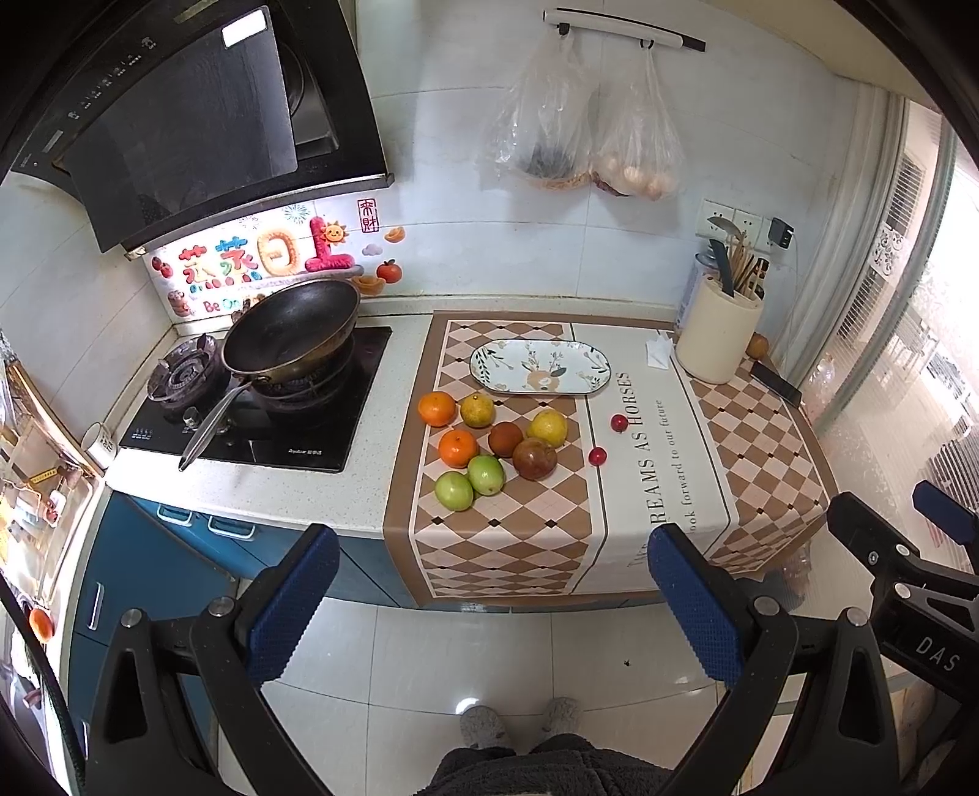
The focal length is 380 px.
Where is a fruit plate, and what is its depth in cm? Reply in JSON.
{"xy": [518, 366], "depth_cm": 75.8}
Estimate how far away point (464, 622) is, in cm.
111.9
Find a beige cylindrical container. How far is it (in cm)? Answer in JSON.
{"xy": [722, 321], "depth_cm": 63.6}
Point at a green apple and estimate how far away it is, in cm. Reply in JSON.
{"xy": [484, 471], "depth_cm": 54.7}
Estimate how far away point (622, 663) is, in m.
1.004
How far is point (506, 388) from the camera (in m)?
0.715
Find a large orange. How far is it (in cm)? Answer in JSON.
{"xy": [436, 407], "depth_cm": 63.4}
